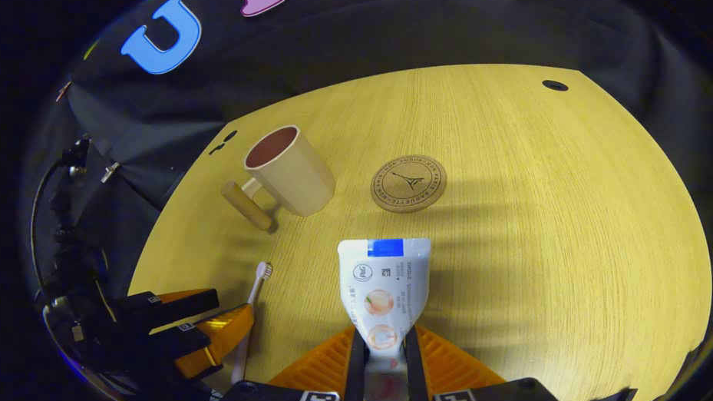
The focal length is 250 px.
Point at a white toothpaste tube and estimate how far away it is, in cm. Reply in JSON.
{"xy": [383, 263], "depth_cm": 12.6}
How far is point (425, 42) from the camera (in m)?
0.389
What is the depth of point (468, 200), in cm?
24.5
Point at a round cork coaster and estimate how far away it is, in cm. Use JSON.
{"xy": [410, 178], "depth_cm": 28.6}
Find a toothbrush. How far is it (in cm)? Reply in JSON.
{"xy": [263, 270], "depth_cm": 25.9}
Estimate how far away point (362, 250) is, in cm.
12.8
